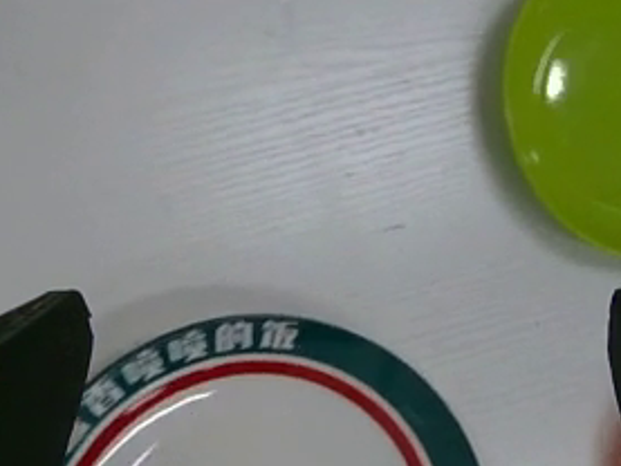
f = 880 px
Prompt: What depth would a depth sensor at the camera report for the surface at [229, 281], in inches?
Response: approximately 14.2 inches

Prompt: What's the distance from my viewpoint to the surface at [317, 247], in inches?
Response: approximately 14.6 inches

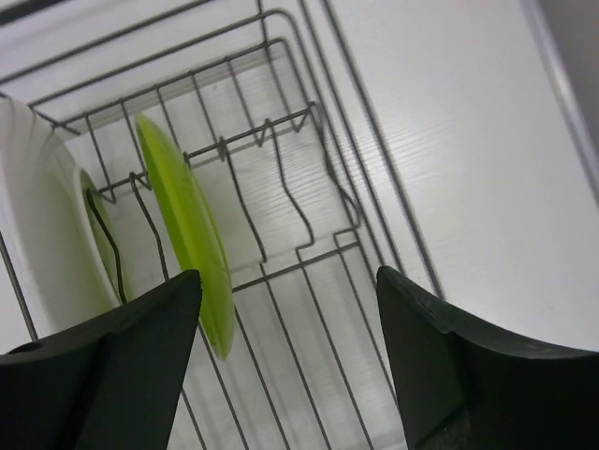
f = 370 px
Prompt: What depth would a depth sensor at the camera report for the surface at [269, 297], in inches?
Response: approximately 11.9 inches

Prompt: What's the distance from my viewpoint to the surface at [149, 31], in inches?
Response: approximately 12.2 inches

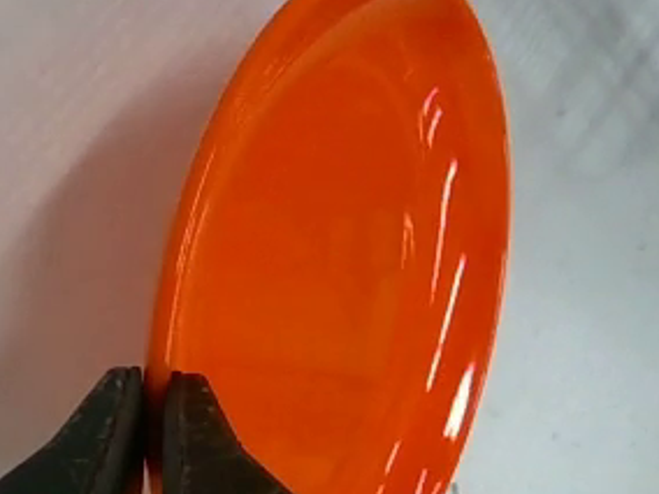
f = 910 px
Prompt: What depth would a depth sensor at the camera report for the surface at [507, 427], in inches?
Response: approximately 12.3 inches

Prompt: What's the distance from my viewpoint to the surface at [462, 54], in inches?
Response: approximately 8.1 inches

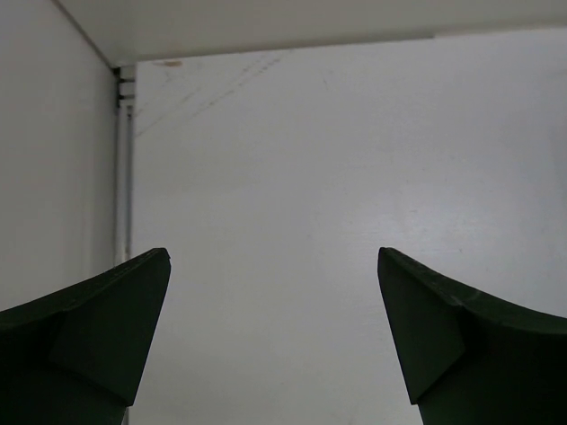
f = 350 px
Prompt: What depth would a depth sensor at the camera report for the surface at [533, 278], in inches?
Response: approximately 18.3 inches

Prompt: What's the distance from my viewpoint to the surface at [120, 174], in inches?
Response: approximately 20.7 inches

